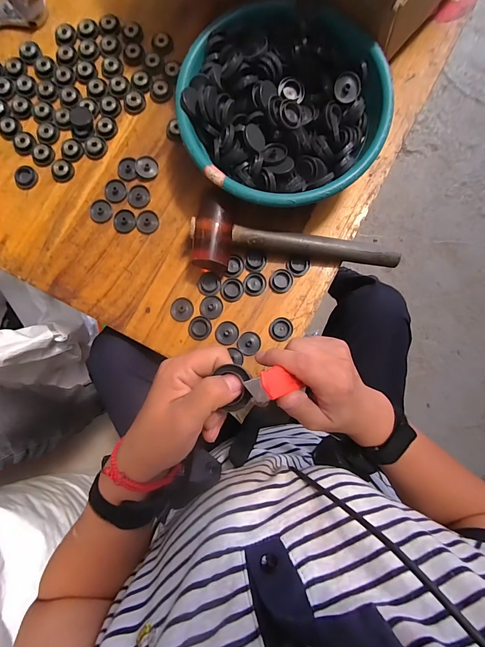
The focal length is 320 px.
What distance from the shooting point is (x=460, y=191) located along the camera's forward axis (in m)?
1.07

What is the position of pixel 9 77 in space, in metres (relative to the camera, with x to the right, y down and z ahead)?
(-0.360, -0.377, 0.529)

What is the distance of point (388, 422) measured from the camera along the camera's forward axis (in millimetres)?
306

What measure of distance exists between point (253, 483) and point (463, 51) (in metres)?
1.56

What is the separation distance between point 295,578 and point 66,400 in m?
0.50

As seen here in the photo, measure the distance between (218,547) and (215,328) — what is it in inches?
11.43

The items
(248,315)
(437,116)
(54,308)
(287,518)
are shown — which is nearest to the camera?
(287,518)

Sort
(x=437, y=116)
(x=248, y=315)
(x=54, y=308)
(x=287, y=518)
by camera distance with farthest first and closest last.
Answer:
1. (x=437, y=116)
2. (x=54, y=308)
3. (x=248, y=315)
4. (x=287, y=518)

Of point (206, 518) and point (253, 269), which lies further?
point (253, 269)

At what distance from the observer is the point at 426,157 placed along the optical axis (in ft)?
3.59

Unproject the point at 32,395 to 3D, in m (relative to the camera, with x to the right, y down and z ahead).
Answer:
(-0.320, 0.112, 0.491)

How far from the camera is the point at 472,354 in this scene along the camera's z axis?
974 millimetres

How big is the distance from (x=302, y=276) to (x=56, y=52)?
0.52m

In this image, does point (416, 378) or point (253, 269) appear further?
point (416, 378)

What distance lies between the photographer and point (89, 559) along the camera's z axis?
0.26m

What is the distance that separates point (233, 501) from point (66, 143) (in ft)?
1.82

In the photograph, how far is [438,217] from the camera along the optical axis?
104.6cm

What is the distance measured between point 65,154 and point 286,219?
350 millimetres

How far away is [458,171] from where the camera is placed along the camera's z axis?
43.04 inches

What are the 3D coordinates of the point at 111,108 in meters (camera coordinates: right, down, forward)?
(-0.200, -0.328, 0.517)

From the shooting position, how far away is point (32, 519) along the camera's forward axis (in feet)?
1.83

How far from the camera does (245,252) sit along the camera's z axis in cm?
47.7

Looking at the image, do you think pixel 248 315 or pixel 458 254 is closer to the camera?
pixel 248 315
